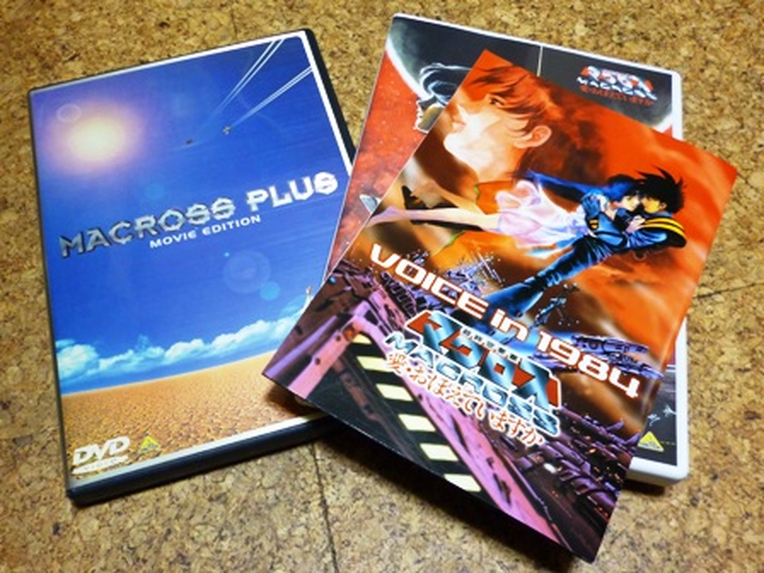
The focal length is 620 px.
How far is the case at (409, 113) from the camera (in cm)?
25.8
